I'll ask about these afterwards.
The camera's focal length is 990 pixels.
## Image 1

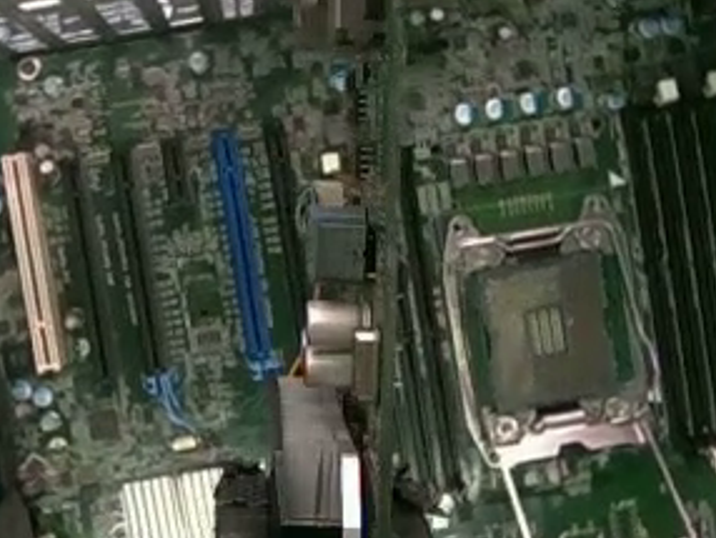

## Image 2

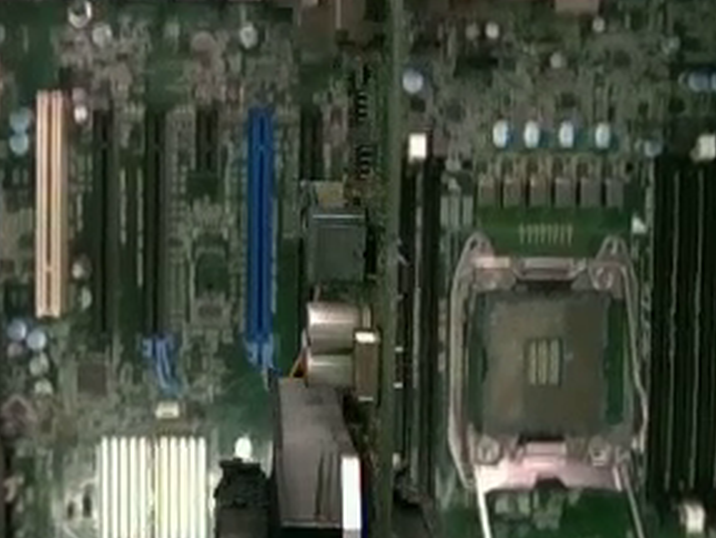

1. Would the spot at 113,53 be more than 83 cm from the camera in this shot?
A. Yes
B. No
B. No
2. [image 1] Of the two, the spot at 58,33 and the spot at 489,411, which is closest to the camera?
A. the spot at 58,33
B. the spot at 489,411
A. the spot at 58,33
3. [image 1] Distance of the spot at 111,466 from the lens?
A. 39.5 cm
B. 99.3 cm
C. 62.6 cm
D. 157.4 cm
A. 39.5 cm
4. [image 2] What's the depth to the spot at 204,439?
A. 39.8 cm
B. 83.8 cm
A. 39.8 cm
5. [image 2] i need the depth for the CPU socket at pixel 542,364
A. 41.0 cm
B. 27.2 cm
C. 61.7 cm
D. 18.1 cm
A. 41.0 cm
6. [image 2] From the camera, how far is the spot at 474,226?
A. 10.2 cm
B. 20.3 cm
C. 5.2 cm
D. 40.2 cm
D. 40.2 cm
